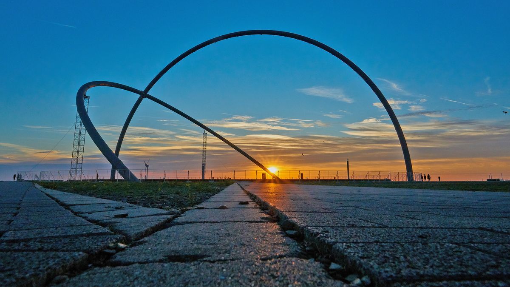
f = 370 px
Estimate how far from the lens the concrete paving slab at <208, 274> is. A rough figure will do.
16 in.

